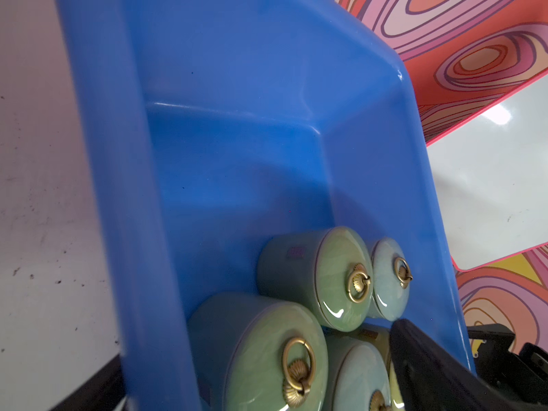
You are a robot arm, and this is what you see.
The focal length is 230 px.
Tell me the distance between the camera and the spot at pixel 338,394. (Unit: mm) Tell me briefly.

Roughly 161 millimeters.

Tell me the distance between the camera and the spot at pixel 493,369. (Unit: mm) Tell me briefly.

Roughly 268 millimeters.

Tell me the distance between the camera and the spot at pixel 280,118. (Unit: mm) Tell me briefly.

Roughly 271 millimeters.

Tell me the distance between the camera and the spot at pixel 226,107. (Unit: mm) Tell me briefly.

Roughly 223 millimeters.

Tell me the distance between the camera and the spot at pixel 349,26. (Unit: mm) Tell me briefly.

Roughly 180 millimeters.

